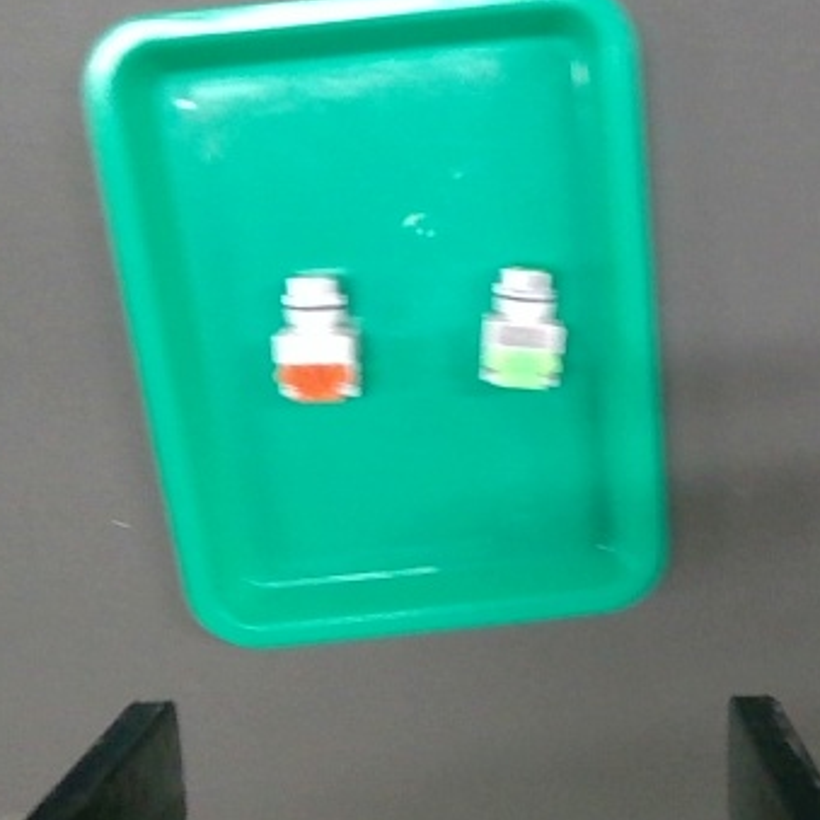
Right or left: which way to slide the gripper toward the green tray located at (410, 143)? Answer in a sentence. The green tray located at (410, 143) lies to the gripper's left.
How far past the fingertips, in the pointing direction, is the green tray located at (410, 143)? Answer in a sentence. Looking down the gripper's axis, the fingertips are behind the green tray located at (410, 143) by 13.1 in.
